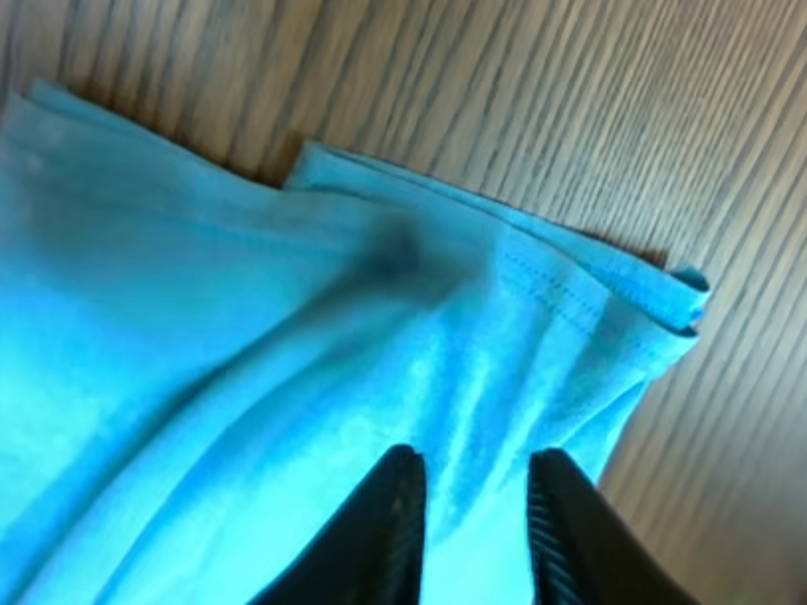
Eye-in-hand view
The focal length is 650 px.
- the blue fabric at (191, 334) side relative to gripper (left/right): left
- the blue fabric ahead of fingertips along the gripper's pointing direction (millimetres): 72
